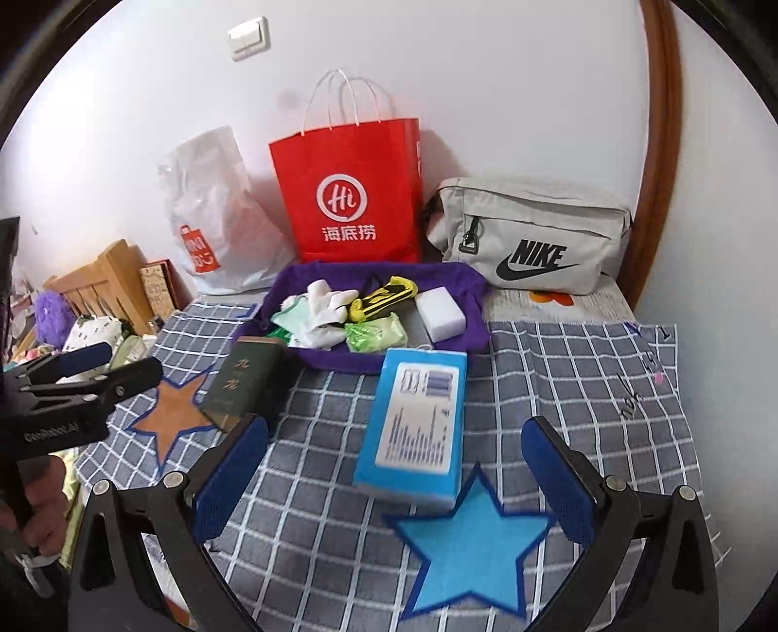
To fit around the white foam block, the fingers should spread 5 cm.
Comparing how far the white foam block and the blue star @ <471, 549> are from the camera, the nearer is the blue star.
